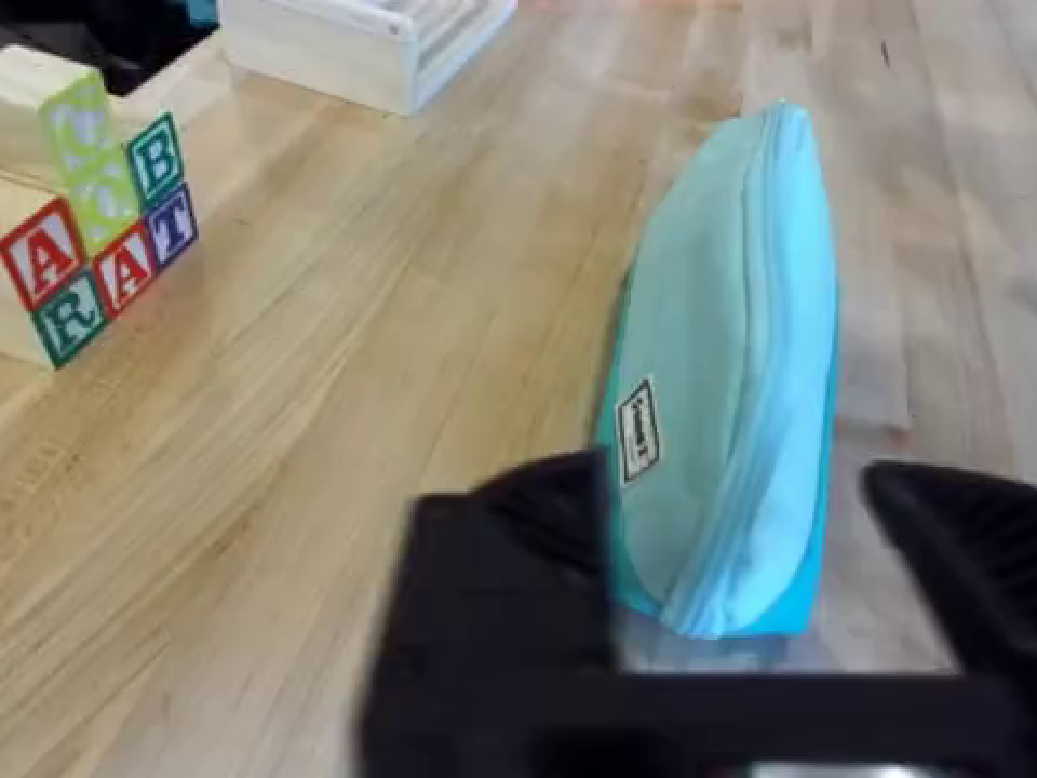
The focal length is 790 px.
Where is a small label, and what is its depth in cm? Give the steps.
Location: (640, 435)
Opposite edges: (635, 389), (641, 473)
Apparent size = √((641 - 635)² + (473 - 389)²) = 84 px
Actual size ≈ 2.6 cm
Depth = focal length × actual size / apparent size = 790 × 2.6 / 84 = 24.5 cm
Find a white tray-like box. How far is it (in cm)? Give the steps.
Location: (376, 52)
Opposite edges: (227, 57), (469, 57)
Apparent size = 469 - 227 = 242 px
Actual size ≈ 13.7 cm
Depth = focal length × actual size / apparent size = 790 × 13.7 / 242 = 44.7 cm
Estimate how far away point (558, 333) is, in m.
0.34
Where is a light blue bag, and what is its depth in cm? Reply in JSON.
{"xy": [716, 409], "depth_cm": 20.4}
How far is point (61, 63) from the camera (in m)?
0.25
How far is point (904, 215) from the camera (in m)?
0.45
